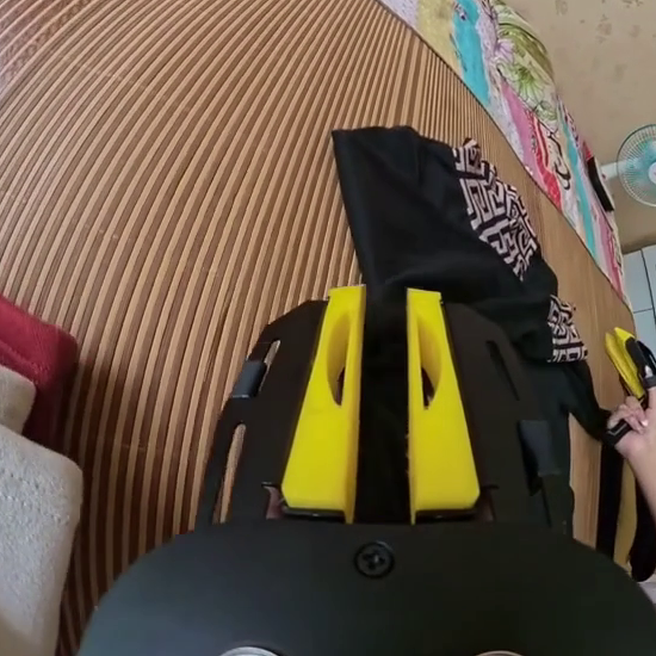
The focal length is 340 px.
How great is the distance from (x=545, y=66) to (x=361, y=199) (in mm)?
939

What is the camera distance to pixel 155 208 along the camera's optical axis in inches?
6.21

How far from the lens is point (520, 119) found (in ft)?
1.785

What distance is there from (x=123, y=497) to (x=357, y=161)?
0.820 feet

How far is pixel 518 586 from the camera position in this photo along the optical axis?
0.131ft

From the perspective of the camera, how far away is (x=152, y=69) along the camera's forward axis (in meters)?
0.155

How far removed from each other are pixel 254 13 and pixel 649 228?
7.683 ft

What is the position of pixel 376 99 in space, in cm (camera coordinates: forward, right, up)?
(26.5, 3.7, 21.0)

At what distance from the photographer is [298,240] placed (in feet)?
0.667

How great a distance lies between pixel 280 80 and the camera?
207mm

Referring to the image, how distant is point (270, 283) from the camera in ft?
0.622

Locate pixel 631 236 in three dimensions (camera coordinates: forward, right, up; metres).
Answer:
(1.482, 1.882, 0.546)

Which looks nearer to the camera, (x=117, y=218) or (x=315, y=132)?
(x=117, y=218)

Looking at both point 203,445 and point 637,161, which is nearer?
point 203,445

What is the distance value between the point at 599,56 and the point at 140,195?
4.619ft

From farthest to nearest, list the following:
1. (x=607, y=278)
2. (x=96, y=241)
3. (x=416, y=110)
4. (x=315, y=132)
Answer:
1. (x=607, y=278)
2. (x=416, y=110)
3. (x=315, y=132)
4. (x=96, y=241)

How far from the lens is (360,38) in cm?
26.6

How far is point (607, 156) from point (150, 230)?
1.736 meters

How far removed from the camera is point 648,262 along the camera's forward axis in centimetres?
142.9

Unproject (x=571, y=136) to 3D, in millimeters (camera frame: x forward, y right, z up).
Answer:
(850, 841, 675)

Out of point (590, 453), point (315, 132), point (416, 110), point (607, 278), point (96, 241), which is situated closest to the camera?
point (96, 241)

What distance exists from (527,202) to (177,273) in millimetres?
537
